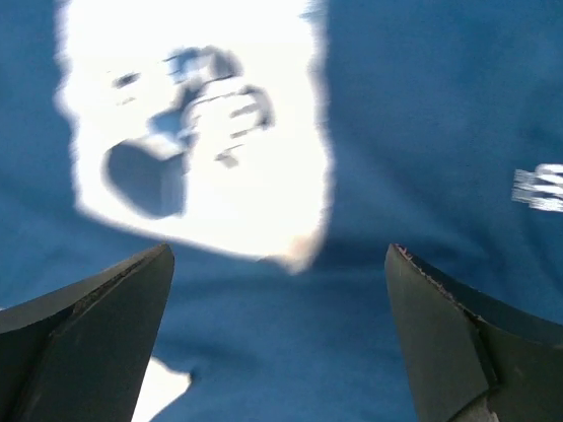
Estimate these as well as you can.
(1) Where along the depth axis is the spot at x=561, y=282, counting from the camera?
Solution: 0.186 m
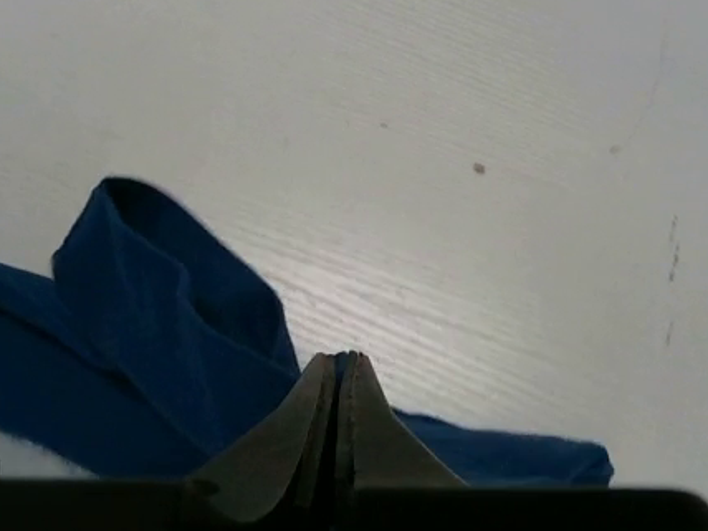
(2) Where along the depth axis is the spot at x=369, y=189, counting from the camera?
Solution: 0.338 m
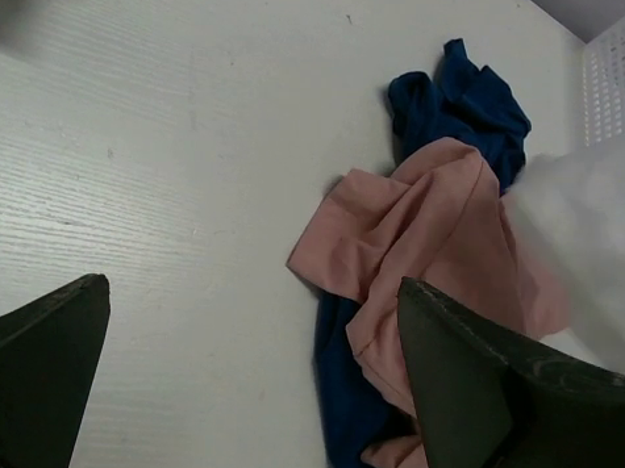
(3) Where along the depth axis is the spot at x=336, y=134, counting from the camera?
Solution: 0.427 m
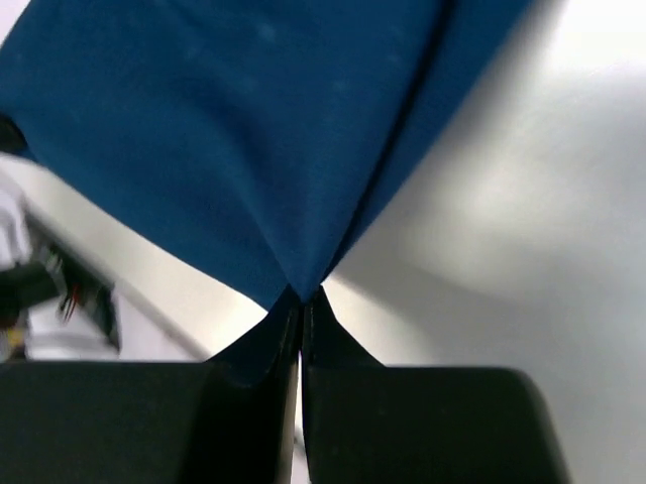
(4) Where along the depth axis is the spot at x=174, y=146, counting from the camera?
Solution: 0.170 m
